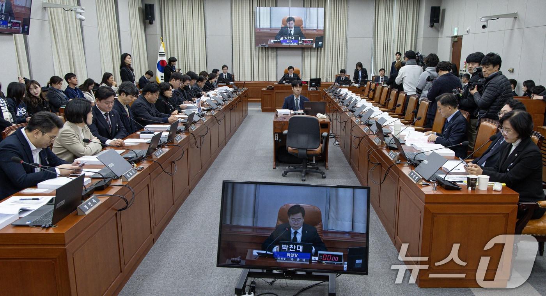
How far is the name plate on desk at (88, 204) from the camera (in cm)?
196.8
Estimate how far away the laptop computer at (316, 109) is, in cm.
534.8
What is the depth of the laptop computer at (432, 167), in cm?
237.7
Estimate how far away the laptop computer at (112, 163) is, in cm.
243.8
